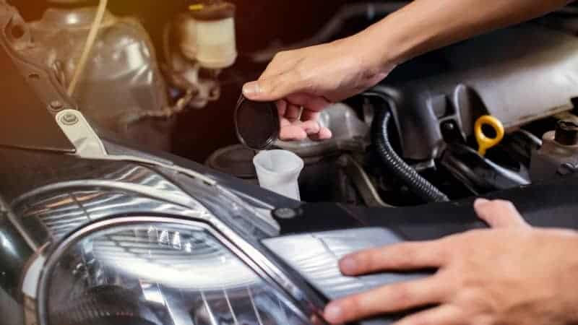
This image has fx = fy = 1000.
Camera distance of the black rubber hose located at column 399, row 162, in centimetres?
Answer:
129.8 centimetres, roughly.
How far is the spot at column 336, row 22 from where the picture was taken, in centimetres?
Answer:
About 163.4 centimetres from the camera.
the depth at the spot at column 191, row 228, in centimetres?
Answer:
Depth: 100.8 centimetres.
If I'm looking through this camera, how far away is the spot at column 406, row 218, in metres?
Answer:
1.043 metres or so.
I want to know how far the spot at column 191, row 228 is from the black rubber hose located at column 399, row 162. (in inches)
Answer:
Looks like 15.1 inches.
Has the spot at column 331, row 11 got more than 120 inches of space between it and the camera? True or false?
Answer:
false
